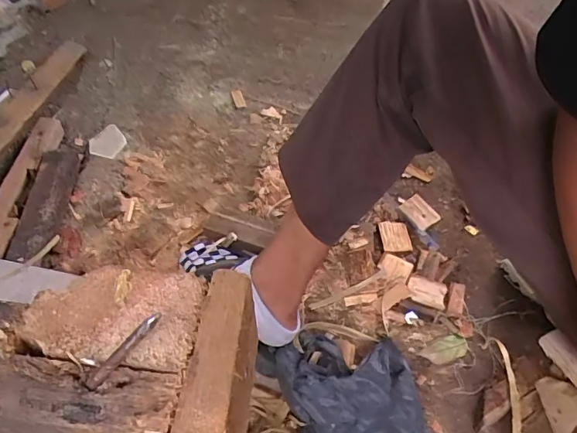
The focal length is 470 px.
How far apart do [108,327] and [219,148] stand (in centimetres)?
84.1

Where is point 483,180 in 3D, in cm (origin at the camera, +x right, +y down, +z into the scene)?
(19.8, -3.6, 47.6)

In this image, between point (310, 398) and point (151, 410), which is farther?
point (310, 398)

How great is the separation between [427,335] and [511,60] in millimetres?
455

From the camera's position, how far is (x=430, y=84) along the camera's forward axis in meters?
0.486

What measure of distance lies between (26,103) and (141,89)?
235 mm

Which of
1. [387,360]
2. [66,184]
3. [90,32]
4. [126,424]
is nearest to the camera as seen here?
[126,424]

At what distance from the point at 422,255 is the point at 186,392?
0.775m

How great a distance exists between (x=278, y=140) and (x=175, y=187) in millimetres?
244

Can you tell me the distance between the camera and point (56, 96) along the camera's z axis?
99.0cm

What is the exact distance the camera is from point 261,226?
820mm

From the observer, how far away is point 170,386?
15.2cm

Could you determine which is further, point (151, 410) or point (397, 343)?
point (397, 343)

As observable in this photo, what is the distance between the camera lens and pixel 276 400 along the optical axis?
0.664 meters

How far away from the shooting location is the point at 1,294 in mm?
729

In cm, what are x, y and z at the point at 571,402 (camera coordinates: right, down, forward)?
(30.2, 19.8, 49.9)

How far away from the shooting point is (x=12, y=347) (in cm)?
15.9

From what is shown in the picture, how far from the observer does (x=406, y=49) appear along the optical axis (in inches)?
20.42

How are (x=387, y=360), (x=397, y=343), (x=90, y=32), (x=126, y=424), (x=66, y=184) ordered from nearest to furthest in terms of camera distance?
(x=126, y=424), (x=387, y=360), (x=397, y=343), (x=66, y=184), (x=90, y=32)

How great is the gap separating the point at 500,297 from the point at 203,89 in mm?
767

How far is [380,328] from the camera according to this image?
2.511 ft

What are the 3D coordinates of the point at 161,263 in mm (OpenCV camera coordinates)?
(-219, 81, 809)
